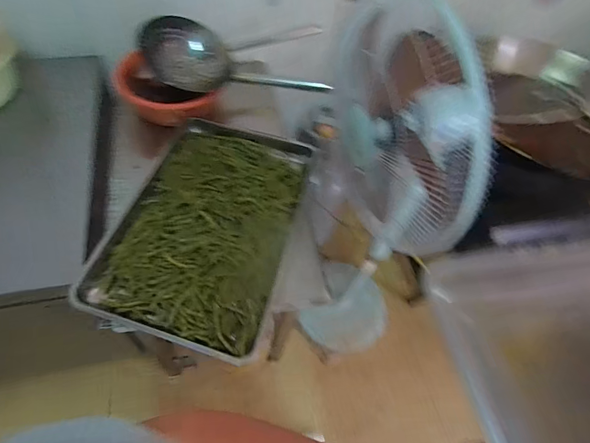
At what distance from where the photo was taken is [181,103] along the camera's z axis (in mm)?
843

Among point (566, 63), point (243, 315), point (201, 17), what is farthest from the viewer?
point (566, 63)

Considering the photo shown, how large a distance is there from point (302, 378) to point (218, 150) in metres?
0.859

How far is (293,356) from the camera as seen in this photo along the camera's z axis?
50.40 inches

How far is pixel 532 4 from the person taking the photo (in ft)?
3.963

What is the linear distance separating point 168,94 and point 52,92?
314 millimetres

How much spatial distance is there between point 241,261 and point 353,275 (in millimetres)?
684

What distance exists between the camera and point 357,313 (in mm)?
1320

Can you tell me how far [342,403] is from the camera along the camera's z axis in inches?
48.72

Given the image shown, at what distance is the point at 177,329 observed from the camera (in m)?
0.620

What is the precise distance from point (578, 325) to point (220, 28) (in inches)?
43.35

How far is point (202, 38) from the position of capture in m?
0.820

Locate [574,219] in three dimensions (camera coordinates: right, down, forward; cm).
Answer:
(74.5, -0.4, 104.2)

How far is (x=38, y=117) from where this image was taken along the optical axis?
0.833 m

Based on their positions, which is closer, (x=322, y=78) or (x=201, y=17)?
(x=201, y=17)

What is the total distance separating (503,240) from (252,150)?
29.54 inches

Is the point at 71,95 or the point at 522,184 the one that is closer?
the point at 71,95

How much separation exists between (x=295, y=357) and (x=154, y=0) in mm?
1193

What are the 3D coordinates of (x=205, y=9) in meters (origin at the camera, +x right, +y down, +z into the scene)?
(-0.253, -0.586, 0.963)

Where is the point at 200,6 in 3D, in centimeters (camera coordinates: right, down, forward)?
(-26.3, -59.0, 95.7)

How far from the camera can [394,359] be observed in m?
1.267

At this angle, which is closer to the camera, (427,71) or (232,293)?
(427,71)

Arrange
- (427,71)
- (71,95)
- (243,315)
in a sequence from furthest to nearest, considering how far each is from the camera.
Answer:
(71,95) → (243,315) → (427,71)
